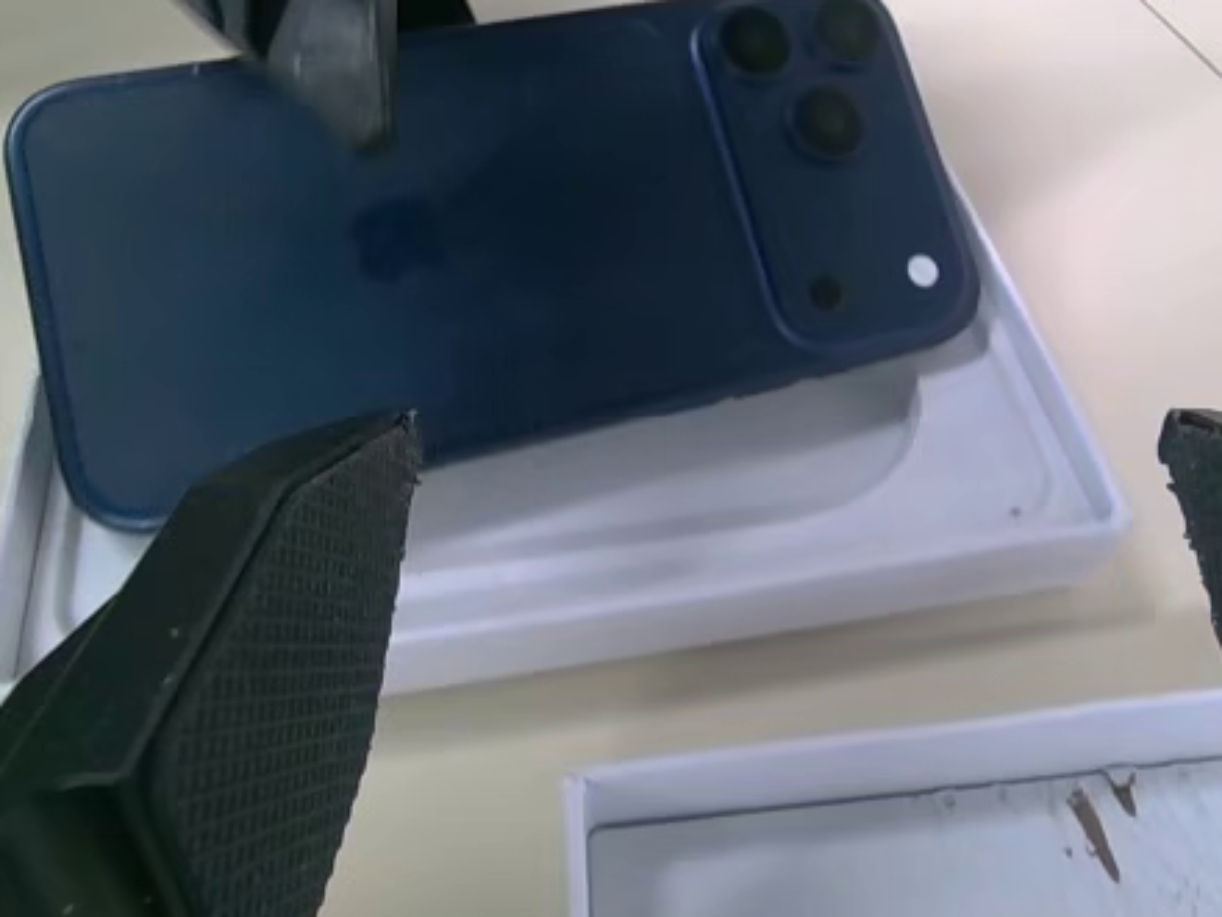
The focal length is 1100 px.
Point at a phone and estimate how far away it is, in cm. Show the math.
Pixel: (659, 207)
Edges: (35, 320), (929, 131)
Apparent span = √((929 - 35)² + (320 - 131)²) = 914 px
True span ≈ 15.2 cm
Depth = focal length · true span / apparent span = 1100 · 15.2 / 914 = 18.3 cm
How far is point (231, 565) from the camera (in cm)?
6.8
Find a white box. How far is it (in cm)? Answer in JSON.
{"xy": [1090, 871], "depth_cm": 15.9}
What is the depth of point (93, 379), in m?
0.163
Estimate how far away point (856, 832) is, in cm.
16.0
